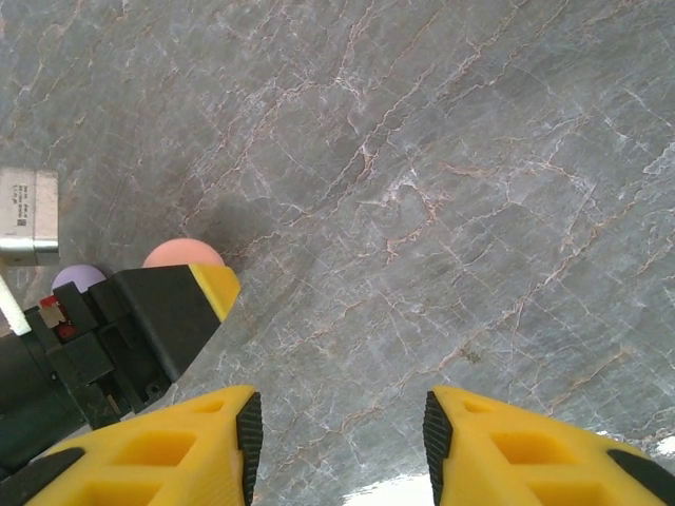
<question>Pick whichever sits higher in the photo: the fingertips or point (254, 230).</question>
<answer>In the photo, point (254, 230) appears higher than the fingertips.</answer>
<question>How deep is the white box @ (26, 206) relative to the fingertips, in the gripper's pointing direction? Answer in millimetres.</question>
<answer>That'd be 106 millimetres.</answer>
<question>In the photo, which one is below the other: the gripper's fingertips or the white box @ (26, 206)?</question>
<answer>In the photo, the gripper's fingertips are below the white box @ (26, 206).</answer>
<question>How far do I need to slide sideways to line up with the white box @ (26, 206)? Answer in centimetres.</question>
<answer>My estimate is 14.3 centimetres left.</answer>
